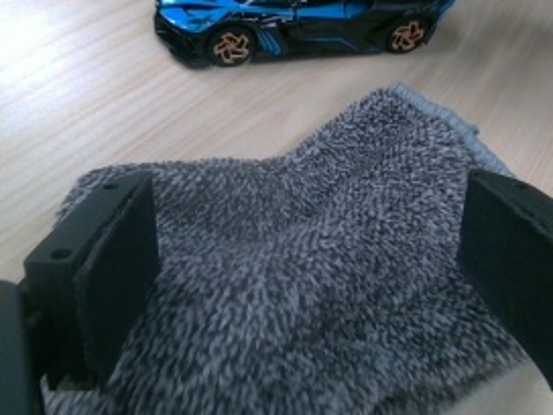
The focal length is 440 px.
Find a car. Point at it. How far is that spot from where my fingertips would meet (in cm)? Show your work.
Where the fingertips would meet: pixel (302, 200), depth ≈ 11.4 cm
Car: pixel (305, 5), depth ≈ 20.3 cm
Ahead = object depth − fingertip depth = 20.3 − 11.4 = 8.9 cm
Right of the fingertips ≈ 0.9 cm
Down from the fingertips ≈ -8.4 cm
Total distance = √(ahead² + right² + down²) = √(8.9² + 0.9² + (-8.4)²) = 12.3 cm
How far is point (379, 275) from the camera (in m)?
0.123
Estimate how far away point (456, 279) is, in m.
0.122
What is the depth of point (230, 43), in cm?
19.9
